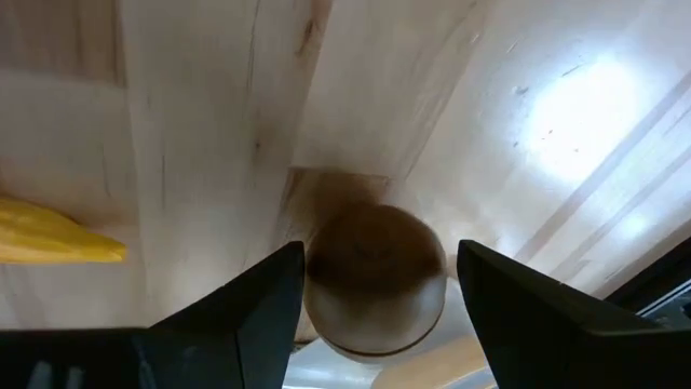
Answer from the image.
Which way is the yellow banana at column 44, row 238 from the fingertips, left or right, and how far? Report lengths in millimeters. Answer in a sentence.
The TCP must translate sideways to align with the yellow banana at column 44, row 238, by 94 mm to the left.

need the TCP aimed at the yellow banana at column 44, row 238, camera frame up or down? Answer in a sentence.
As shown by the wrist cam, the gripper reaches the yellow banana at column 44, row 238 in aim by moving up.

Find the depth of the yellow banana at column 44, row 238. Report lengths in millimeters. Answer in a sentence.
From the lens, the yellow banana at column 44, row 238 is about 94 mm away.

